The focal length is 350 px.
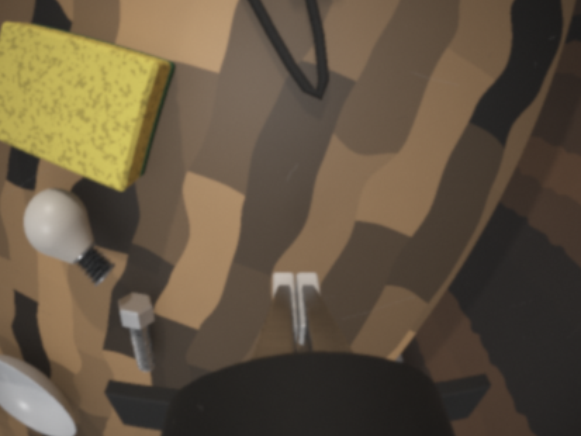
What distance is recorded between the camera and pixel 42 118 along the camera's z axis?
0.120 meters

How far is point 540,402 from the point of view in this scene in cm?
31.8

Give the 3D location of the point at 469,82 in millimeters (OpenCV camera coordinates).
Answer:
(84, -62, 140)

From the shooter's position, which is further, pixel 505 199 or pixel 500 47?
pixel 505 199

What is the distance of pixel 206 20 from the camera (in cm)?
12.9

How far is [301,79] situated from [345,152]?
38 mm

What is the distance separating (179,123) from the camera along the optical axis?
14.8cm

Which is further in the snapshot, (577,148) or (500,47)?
(577,148)

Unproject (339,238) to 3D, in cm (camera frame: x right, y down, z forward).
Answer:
(2.4, 1.0, 17.2)

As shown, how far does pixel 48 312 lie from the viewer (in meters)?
0.196

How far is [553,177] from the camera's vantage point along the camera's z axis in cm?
42.4

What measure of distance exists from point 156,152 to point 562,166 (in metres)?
0.537

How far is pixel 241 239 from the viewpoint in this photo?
172 millimetres

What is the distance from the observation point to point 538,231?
0.433m

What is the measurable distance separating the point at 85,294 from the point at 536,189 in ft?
1.934

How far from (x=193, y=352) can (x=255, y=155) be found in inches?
5.21

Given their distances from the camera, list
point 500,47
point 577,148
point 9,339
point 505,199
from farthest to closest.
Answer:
point 505,199 → point 577,148 → point 9,339 → point 500,47
